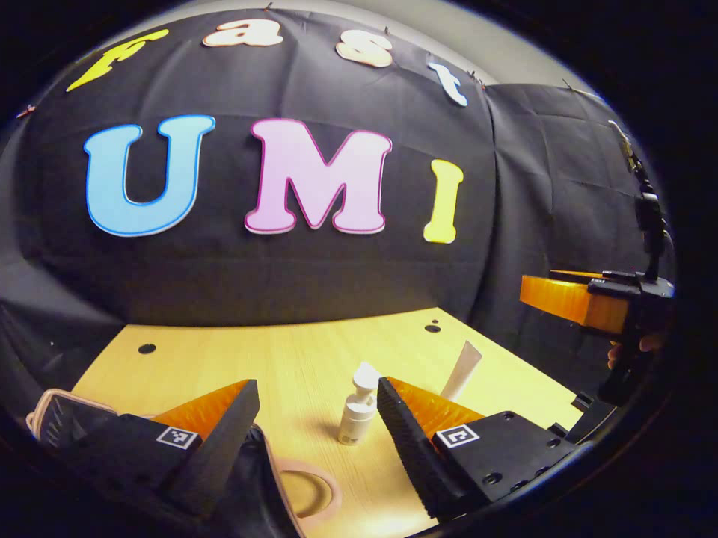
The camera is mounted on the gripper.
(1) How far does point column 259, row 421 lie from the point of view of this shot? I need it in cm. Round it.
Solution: 31 centimetres
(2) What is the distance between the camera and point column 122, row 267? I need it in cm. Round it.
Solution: 38 centimetres
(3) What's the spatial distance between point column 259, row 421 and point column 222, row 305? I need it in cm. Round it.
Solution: 36 centimetres
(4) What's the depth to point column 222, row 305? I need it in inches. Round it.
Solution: 22 inches
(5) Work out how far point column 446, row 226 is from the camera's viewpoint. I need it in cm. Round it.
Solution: 74 centimetres
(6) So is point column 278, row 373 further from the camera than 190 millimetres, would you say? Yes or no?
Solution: Yes
